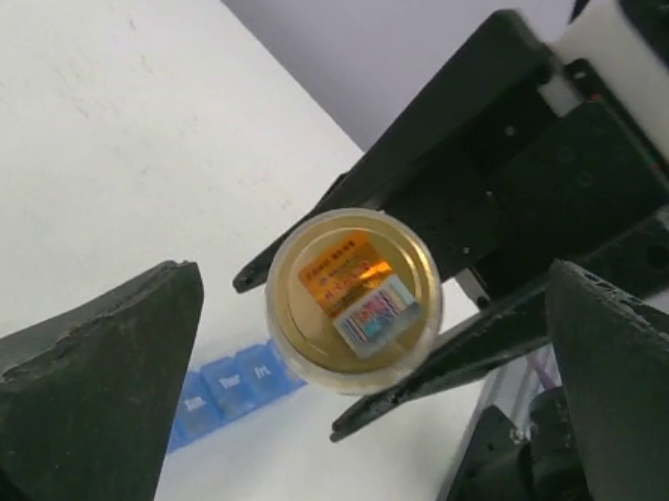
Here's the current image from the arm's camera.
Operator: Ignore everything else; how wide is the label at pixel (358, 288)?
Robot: ~0.7in
